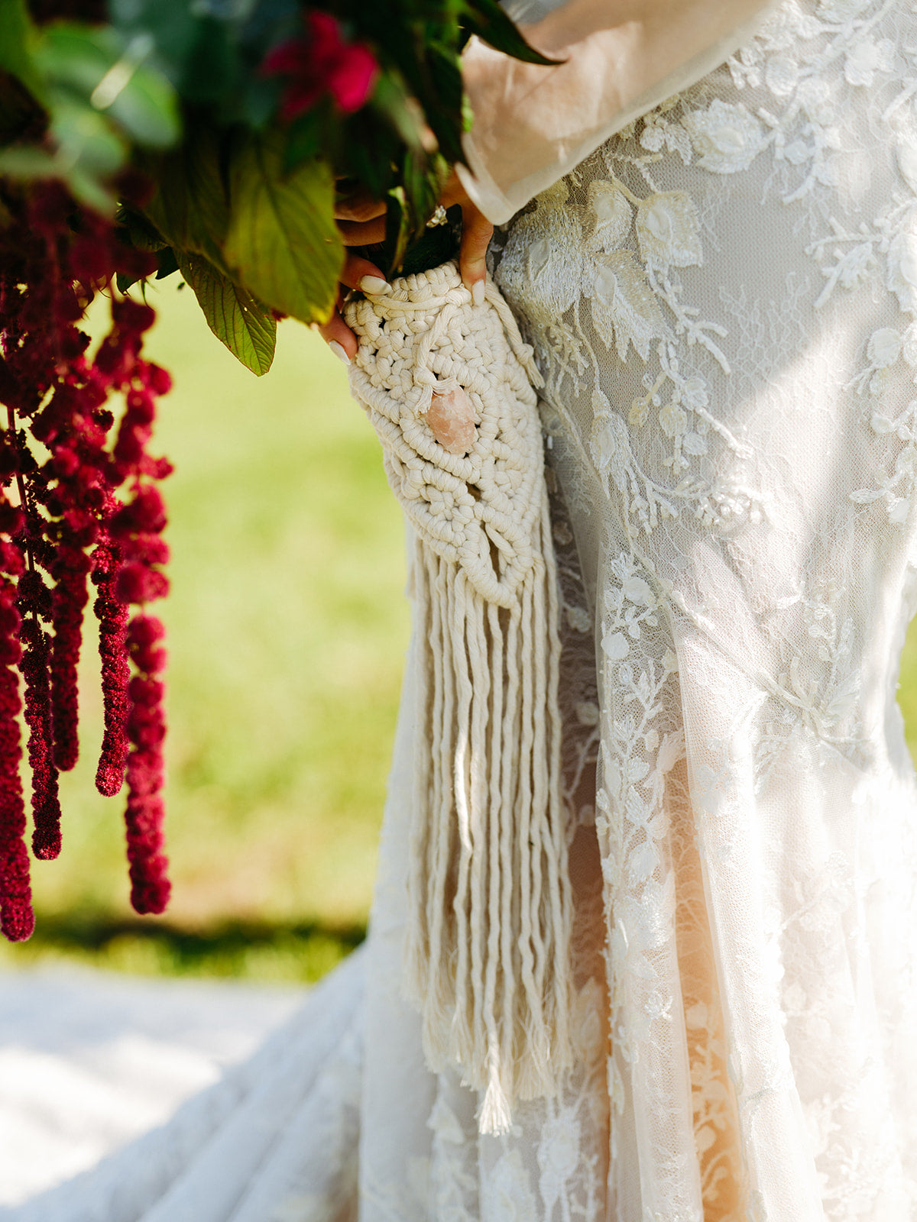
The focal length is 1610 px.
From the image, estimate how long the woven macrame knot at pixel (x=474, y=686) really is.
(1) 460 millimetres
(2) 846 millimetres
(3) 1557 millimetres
1
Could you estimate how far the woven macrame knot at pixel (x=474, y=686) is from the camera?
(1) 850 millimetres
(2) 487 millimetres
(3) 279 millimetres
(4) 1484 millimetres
1
